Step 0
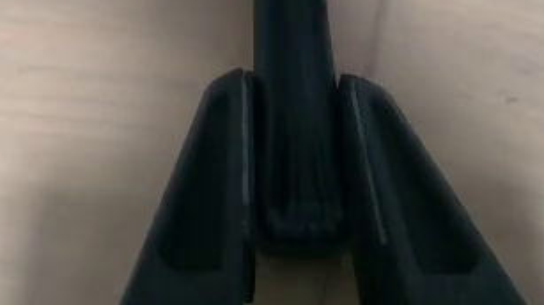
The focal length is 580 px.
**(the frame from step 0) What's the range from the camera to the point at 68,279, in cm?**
About 12.5 centimetres.

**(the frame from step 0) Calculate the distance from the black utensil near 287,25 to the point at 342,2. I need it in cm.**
About 2.7 centimetres.

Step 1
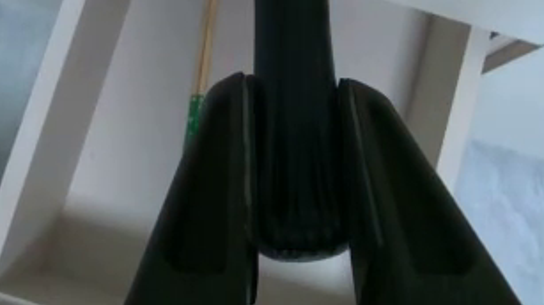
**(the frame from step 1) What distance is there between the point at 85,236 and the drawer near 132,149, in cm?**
About 10.2 centimetres.

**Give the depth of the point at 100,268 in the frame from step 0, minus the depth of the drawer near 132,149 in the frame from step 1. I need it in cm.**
-49.2 centimetres.

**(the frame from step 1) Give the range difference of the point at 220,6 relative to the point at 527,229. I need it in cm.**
About -38.3 centimetres.

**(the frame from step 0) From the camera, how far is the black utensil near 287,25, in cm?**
About 13.1 centimetres.

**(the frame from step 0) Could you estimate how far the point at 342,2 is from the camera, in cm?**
About 15.1 centimetres.

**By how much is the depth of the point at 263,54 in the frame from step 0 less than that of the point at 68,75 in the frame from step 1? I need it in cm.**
36.7 centimetres.

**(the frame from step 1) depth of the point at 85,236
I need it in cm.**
About 60.8 centimetres.

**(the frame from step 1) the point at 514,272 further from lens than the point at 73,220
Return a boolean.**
True

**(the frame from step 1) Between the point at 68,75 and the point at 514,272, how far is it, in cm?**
About 83.3 centimetres.

